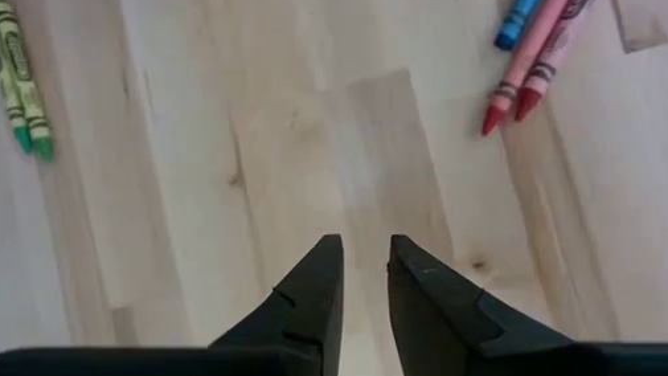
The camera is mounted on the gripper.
Would moving the gripper left in the camera's view bring it closer to the olive-yellow crayon at (4, 11)? yes
If a scanner read the photo column by column starting from the left, which would it reach first: the olive-yellow crayon at (4, 11) or the blue crayon at (517, 19)? the olive-yellow crayon
Would packing the blue crayon at (517, 19) away shrink the tally of items left of the gripper in the camera's view? no
